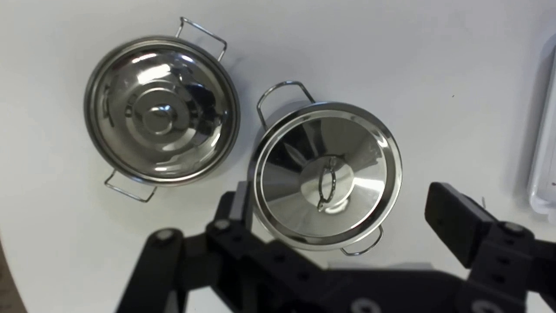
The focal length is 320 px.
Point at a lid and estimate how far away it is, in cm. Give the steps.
Pixel: (163, 104)
Endpoints: (128, 43), (195, 178)
Size in pixels = √((195 - 128)² + (178 - 43)²) = 151 px
Physical size ≈ 9.8 cm
Distance = focal length × physical size / size in pixels = 320 × 9.8 / 151 = 20.8 cm
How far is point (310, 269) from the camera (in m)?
0.087
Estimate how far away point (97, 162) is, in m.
0.257
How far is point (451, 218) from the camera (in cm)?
13.9
